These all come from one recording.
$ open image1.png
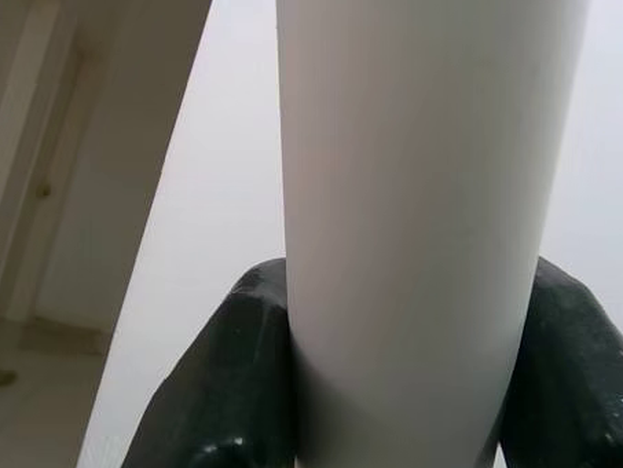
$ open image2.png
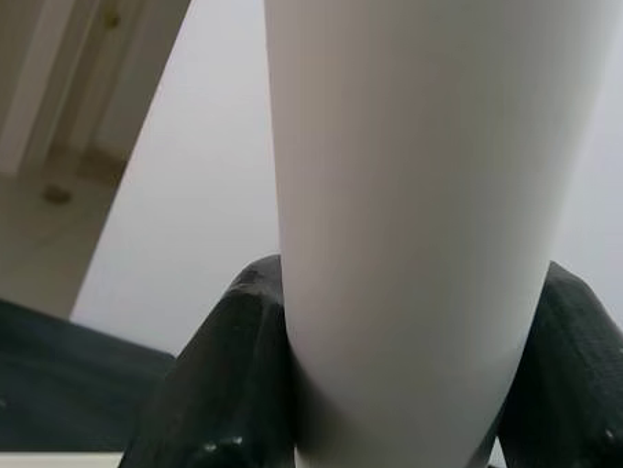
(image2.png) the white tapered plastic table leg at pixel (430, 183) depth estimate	5.2 cm
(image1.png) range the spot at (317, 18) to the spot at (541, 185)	3.0 cm
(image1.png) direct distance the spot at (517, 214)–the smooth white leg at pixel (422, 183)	1.2 cm
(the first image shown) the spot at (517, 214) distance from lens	5.9 cm
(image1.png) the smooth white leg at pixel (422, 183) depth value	5.6 cm
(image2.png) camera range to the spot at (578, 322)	6.5 cm
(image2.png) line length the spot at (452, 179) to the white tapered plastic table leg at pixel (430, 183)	0.2 cm
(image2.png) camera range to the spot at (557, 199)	5.7 cm
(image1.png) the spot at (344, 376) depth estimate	6.6 cm
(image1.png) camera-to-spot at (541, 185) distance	6.0 cm
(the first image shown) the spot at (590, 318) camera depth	6.6 cm
